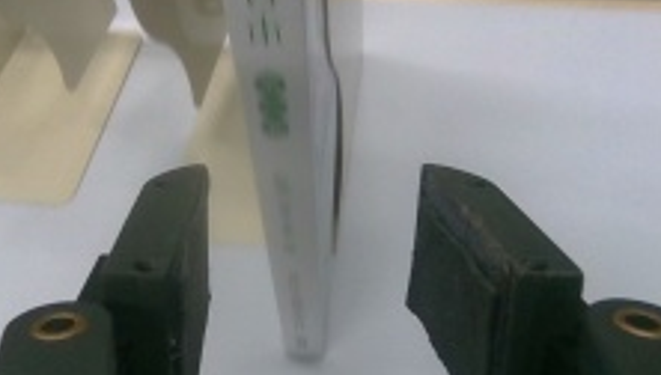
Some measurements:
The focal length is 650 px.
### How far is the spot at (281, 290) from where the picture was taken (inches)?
About 8.9 in

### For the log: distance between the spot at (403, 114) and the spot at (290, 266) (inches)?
About 6.4 in

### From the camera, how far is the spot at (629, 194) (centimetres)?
About 31.6 cm

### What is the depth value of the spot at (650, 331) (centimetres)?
About 7.1 cm

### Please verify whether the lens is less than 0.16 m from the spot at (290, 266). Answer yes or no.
No

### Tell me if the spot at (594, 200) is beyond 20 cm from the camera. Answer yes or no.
Yes

